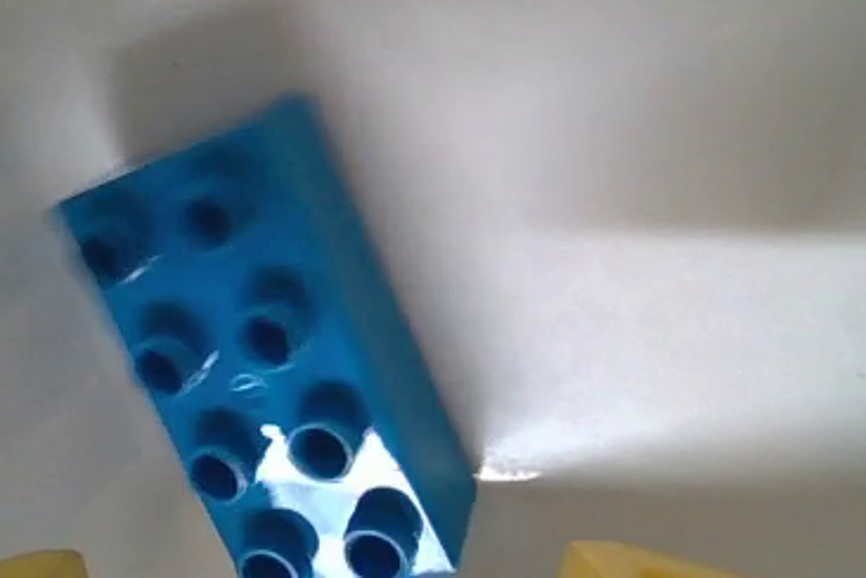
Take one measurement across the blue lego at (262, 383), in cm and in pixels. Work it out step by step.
Real size ≈ 3.5 cm
Endpoints: (165, 429), (403, 318)
Apparent size = √((403 - 165)² + (429 - 318)²) = 263 px
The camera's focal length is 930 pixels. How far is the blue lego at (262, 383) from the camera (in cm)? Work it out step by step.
Depth = focal length × real size / apparent size = 930 × 3.5 / 263 = 12.4 cm
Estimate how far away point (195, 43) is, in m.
0.124
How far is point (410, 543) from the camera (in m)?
0.119
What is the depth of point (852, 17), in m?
0.101
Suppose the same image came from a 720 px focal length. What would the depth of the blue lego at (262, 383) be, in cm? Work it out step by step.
Depth = focal length × real size / apparent size = 720 × 3.5 / 263 = 9.6 cm
